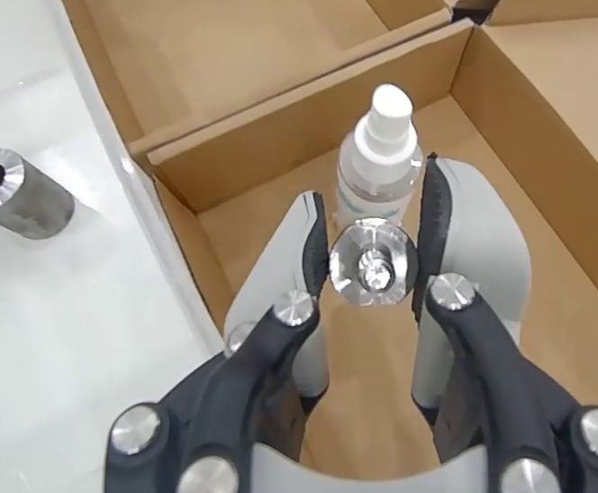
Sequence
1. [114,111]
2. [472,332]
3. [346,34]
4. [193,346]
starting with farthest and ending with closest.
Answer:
[346,34]
[193,346]
[114,111]
[472,332]

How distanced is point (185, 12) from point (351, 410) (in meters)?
0.312

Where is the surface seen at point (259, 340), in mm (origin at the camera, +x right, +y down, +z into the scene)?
(-7, 17, 87)

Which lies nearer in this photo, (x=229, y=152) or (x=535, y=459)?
(x=535, y=459)

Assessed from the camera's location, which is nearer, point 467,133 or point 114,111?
point 114,111

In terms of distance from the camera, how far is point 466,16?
0.791ft

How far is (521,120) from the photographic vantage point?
24.1 cm

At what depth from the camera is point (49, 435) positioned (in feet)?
0.877

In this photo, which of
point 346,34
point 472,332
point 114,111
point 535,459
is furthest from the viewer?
point 346,34

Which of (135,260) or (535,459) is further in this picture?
(135,260)

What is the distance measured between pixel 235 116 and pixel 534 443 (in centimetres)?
21.2

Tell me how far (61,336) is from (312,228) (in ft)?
0.740

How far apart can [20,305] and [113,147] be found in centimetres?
14.3

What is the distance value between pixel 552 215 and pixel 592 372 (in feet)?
0.327

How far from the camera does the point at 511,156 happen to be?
266 millimetres

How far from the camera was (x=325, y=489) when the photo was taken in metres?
0.062

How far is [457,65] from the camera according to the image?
266 mm

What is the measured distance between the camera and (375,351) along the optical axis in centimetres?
25.5

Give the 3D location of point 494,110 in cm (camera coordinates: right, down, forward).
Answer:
(12.7, -9.0, 26.0)

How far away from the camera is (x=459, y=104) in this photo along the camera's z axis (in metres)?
0.292

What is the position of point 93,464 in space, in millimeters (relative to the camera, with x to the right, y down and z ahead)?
(-108, 115, 262)

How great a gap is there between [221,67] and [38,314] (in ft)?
0.646

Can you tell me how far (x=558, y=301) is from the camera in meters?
0.250
